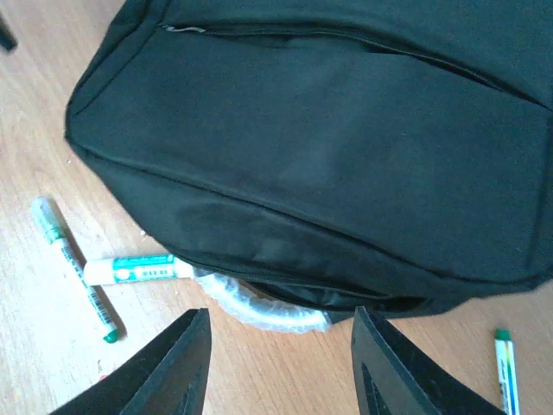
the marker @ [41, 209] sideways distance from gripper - 19.9 centimeters left
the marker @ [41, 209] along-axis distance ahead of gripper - 17.3 centimeters
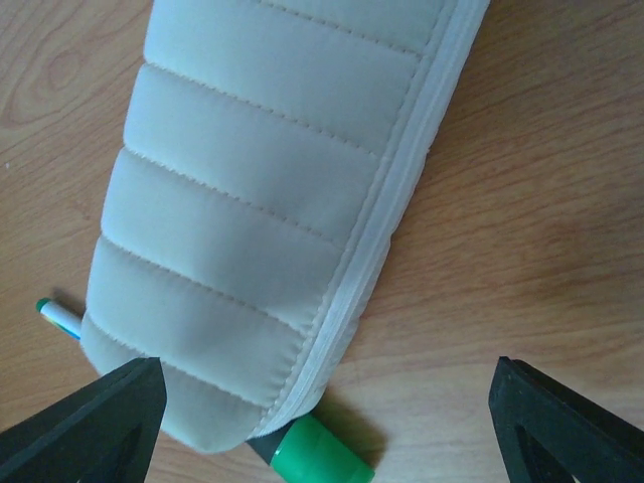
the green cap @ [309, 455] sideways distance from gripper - 0.6 centimeters left
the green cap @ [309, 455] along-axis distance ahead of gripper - 1.8 centimeters
